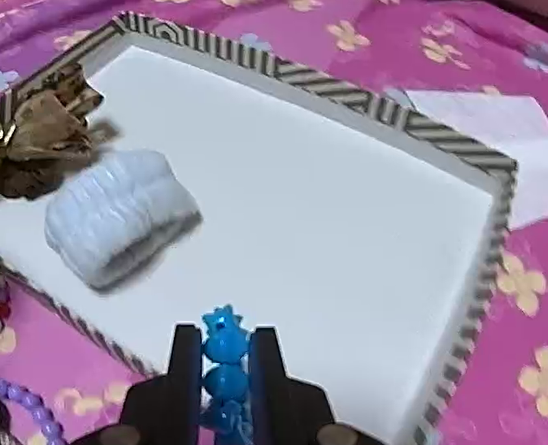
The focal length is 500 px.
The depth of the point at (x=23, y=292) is 10.2 in.
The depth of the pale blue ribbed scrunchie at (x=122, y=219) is 9.5 in.
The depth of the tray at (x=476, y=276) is 10.7 in.
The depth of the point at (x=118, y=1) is 17.6 in.
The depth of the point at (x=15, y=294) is 10.2 in.
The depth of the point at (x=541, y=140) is 14.2 in.
